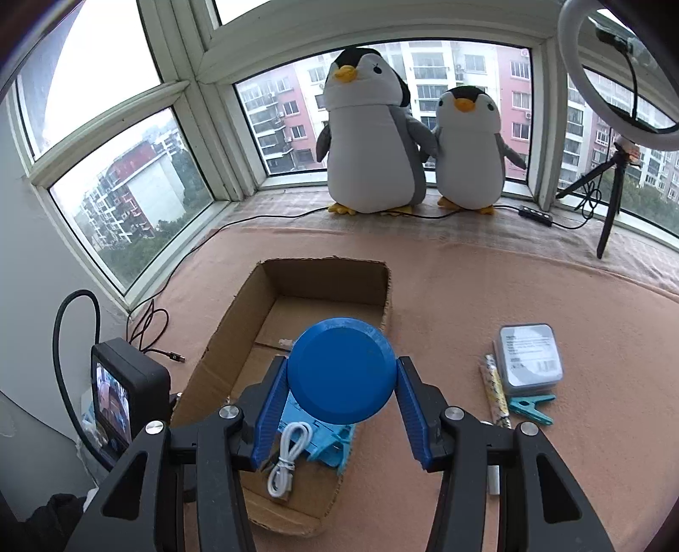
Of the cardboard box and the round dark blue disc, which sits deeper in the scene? cardboard box
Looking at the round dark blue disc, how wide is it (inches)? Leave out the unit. 1.8
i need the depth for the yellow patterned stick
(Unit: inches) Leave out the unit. 8.3
